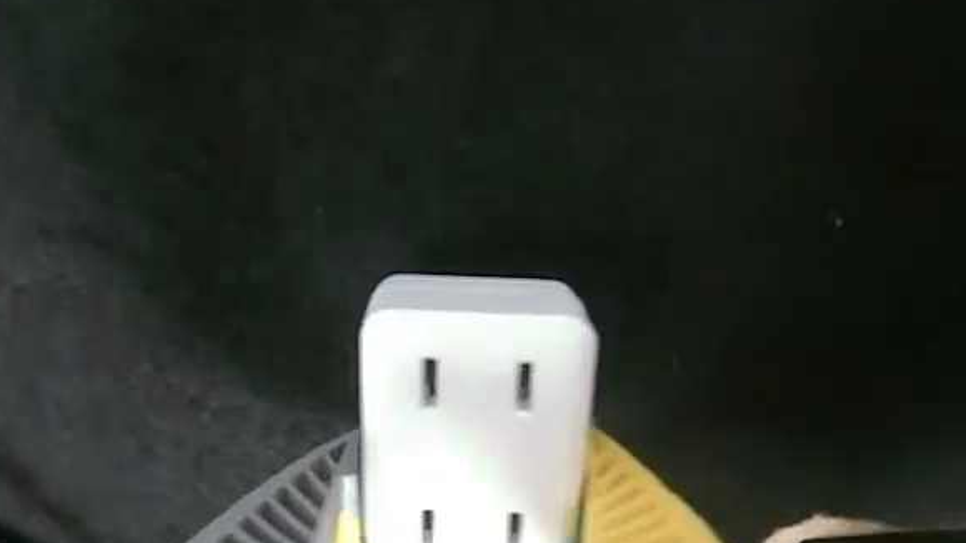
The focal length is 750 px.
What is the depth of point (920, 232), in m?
0.12
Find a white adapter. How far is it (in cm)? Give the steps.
Location: (475, 365)
Edges: (362, 456), (584, 464)
Size in the image = sqrt((584 - 362)^2 + (464 - 456)^2) = 222 px
True size: about 3.2 cm
Distance from the camera = focal length * true size / size in the image = 750 * 3.2 / 222 = 10.8 cm
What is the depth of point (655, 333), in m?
0.13
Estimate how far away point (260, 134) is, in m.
0.12
